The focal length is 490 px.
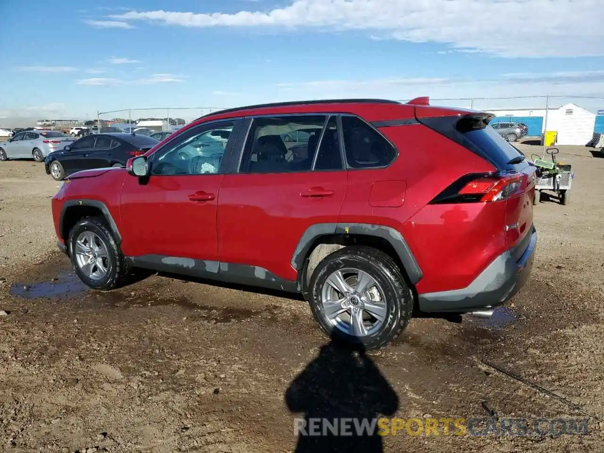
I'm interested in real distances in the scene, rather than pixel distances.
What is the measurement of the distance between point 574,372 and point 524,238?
3.24ft

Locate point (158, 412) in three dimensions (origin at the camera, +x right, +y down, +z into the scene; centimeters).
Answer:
(-87, 113, 298)

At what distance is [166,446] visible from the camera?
8.75 ft

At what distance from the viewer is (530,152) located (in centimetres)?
2502

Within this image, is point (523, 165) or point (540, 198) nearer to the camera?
point (523, 165)

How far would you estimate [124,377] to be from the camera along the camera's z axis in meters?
3.41

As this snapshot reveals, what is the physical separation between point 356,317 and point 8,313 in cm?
329

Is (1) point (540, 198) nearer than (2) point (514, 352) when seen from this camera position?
No

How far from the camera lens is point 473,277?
10.8 feet

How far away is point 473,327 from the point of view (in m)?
4.27

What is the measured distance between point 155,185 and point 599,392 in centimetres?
386

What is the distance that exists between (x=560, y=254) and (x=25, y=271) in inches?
268

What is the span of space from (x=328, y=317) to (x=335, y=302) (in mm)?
139

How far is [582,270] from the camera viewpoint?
5.74m

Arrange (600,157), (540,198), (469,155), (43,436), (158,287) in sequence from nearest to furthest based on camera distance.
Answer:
1. (43,436)
2. (469,155)
3. (158,287)
4. (540,198)
5. (600,157)

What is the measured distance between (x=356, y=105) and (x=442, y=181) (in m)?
0.96

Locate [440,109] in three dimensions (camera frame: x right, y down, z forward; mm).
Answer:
(998, -842, 3531)

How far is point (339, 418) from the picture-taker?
2908mm

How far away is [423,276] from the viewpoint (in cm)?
342

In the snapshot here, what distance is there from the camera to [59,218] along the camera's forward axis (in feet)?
17.5

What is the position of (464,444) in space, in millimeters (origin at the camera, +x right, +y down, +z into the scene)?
(887, 1192, 2682)

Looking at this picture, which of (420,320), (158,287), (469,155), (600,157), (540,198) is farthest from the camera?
(600,157)
